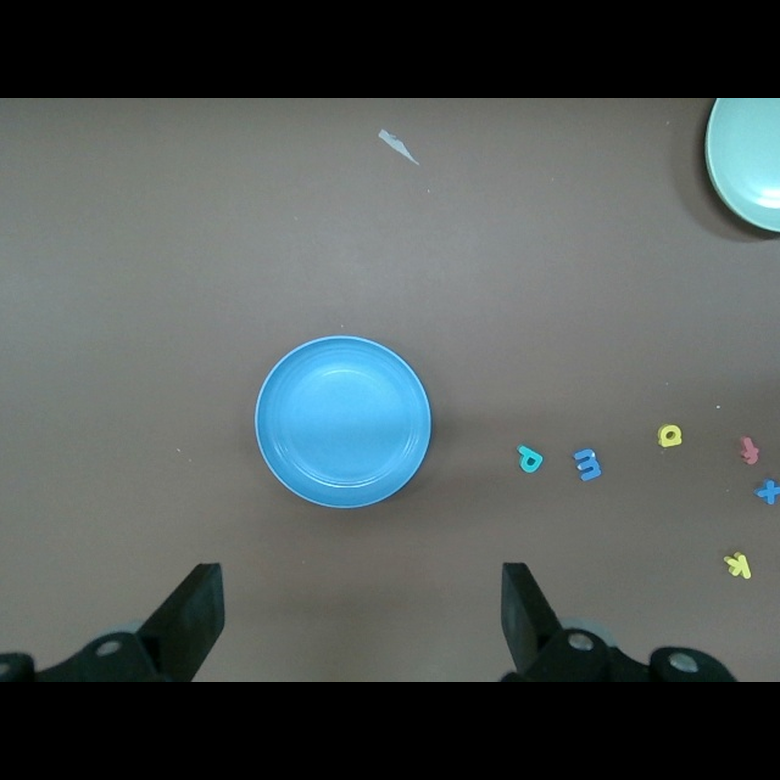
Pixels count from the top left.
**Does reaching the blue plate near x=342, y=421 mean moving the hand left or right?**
left

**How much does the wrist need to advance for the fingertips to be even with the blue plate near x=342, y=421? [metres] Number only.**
0.388

